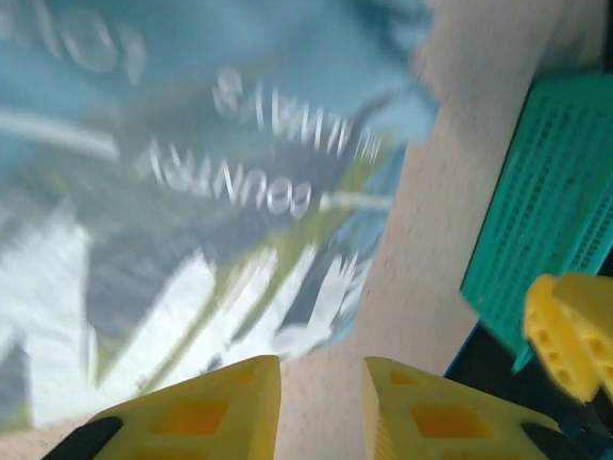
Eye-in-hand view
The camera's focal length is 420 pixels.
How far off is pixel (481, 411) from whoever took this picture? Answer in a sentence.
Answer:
The z-distance from the camera to pixel (481, 411) is 2.6 inches.
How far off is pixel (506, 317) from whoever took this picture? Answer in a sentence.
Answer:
The z-distance from the camera to pixel (506, 317) is 18.6 inches.
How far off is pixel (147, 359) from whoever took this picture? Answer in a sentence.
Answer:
The z-distance from the camera to pixel (147, 359) is 6.9 inches.
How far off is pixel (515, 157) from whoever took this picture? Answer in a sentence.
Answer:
The z-distance from the camera to pixel (515, 157) is 17.0 inches.
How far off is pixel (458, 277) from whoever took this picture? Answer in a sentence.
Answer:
The z-distance from the camera to pixel (458, 277) is 20.1 inches.
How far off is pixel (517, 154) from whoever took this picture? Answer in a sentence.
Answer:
The z-distance from the camera to pixel (517, 154) is 16.9 inches.
